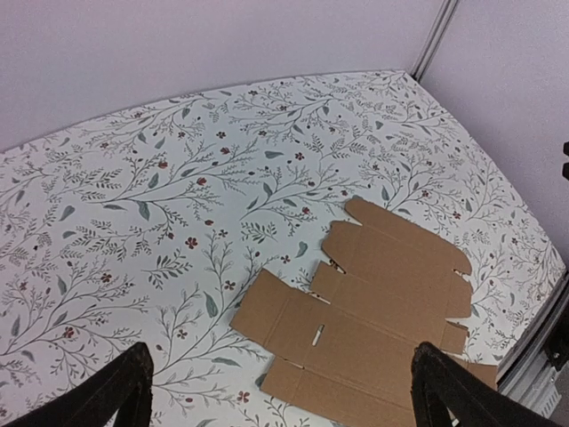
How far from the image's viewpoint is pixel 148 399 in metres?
0.08

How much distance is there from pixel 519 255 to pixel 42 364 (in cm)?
81.8

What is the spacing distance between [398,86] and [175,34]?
0.57m

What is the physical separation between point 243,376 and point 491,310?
15.98 inches

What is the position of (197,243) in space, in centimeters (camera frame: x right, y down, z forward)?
(-11.4, 4.7, 39.8)

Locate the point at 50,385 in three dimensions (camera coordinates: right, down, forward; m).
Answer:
(-0.285, 0.217, 0.252)

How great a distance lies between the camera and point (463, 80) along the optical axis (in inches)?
27.15

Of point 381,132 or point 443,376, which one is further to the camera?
point 381,132

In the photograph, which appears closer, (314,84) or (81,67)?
(81,67)

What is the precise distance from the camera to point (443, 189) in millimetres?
535

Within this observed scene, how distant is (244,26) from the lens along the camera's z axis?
50.0 cm

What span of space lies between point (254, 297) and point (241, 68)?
460 mm

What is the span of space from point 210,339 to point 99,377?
292mm

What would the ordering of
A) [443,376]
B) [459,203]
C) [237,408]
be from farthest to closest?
[459,203] > [237,408] > [443,376]

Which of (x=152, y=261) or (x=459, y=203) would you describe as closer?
(x=152, y=261)

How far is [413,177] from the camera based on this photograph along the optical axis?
536 millimetres

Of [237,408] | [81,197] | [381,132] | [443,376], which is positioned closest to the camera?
[443,376]

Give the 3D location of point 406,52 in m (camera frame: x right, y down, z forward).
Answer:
(0.359, -0.447, 0.743)

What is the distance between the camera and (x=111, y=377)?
65mm

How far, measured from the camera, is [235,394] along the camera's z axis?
0.983 feet

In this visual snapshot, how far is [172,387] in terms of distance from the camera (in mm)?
291

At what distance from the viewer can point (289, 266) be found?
1.316 feet

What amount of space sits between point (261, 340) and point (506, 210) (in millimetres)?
577
